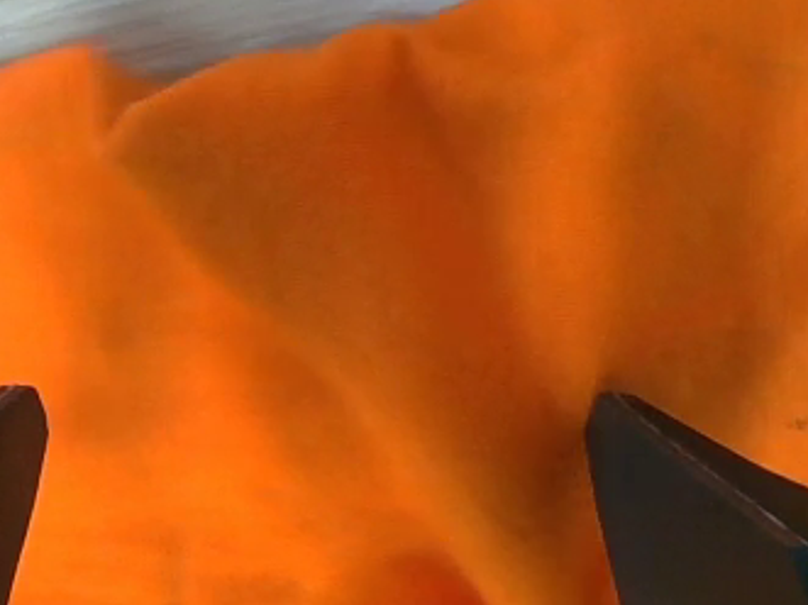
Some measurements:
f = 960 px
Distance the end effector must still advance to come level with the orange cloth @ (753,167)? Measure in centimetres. 1.9 centimetres
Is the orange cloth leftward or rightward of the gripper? Right
